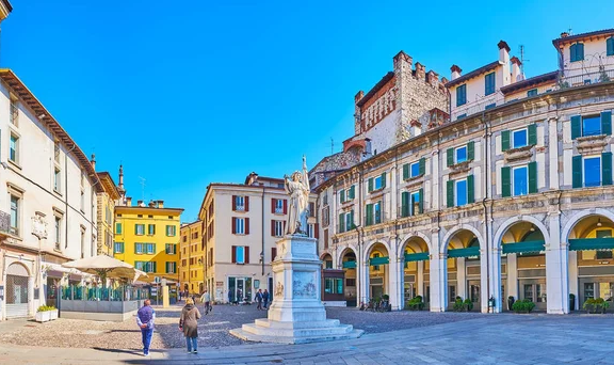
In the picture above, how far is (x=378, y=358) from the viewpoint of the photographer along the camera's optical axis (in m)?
15.0

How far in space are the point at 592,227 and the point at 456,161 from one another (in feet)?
30.2

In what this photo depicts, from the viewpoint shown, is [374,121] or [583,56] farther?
[374,121]

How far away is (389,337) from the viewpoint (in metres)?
19.8

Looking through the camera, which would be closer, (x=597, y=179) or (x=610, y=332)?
(x=610, y=332)

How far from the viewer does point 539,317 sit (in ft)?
94.8

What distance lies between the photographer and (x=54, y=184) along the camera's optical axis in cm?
3511

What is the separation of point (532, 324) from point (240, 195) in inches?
1621

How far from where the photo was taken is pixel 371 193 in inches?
1916

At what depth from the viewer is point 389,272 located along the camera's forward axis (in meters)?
46.4

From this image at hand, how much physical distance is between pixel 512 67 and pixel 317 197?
25.5 metres

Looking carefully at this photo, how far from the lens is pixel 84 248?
4320cm

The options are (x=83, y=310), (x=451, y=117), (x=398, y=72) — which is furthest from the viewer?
(x=398, y=72)

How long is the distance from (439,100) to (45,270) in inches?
1651

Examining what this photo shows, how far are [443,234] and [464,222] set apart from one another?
2072 mm

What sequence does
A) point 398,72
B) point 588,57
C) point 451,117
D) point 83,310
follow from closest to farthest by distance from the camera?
point 83,310, point 588,57, point 451,117, point 398,72

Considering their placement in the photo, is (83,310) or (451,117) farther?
(451,117)

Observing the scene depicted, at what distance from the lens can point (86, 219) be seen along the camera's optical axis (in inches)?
1745

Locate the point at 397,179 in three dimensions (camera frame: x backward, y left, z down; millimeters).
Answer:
(-45093, -6995, -208)

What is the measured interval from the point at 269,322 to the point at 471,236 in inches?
1000

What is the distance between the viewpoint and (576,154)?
106 feet

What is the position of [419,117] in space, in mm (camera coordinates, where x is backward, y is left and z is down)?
(-56161, -10885, -6241)

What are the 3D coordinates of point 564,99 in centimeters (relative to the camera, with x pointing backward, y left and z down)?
(-3279, -1458, -468)
